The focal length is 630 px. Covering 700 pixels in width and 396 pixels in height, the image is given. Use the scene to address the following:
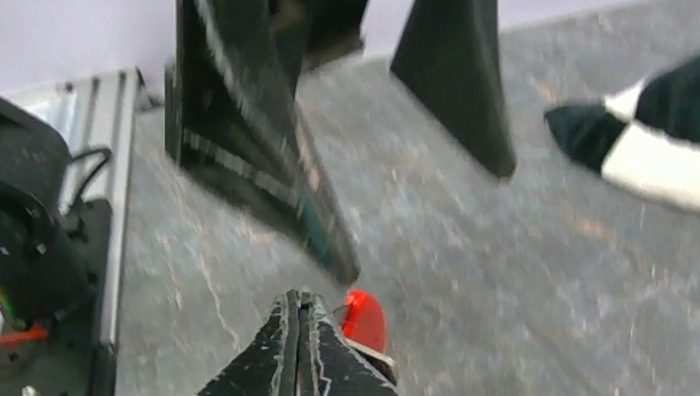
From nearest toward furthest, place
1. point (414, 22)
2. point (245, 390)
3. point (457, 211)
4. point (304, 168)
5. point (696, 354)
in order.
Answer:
point (245, 390)
point (304, 168)
point (414, 22)
point (696, 354)
point (457, 211)

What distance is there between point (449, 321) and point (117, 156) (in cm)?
33.9

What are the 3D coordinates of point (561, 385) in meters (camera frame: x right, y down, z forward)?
(0.120, 0.107, 0.358)

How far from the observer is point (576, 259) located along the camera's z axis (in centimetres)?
42.2

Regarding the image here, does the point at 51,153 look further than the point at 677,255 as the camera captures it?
No

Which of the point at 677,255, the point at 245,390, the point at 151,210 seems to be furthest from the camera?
the point at 151,210

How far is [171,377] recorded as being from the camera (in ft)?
1.264

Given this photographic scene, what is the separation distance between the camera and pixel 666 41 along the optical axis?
594mm

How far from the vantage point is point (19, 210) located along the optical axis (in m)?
0.341

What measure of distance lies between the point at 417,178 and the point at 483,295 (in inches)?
4.86

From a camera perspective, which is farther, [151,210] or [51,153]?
[151,210]

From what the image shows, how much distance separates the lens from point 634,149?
1.491 feet

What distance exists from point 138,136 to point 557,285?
39.5 cm

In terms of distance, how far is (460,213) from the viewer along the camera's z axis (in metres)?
0.465

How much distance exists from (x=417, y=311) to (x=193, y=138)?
228 millimetres

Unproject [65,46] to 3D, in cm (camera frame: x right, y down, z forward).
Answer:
(-29.6, -15.7, 64.1)

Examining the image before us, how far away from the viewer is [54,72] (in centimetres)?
65.5

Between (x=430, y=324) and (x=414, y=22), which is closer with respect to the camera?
(x=414, y=22)

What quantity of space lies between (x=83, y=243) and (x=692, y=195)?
0.436m

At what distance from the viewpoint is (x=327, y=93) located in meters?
0.597

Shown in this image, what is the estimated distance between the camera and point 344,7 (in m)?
0.264

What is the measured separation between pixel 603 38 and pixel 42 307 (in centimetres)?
53.7

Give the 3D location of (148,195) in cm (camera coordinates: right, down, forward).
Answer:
(-17.1, -0.2, 51.9)
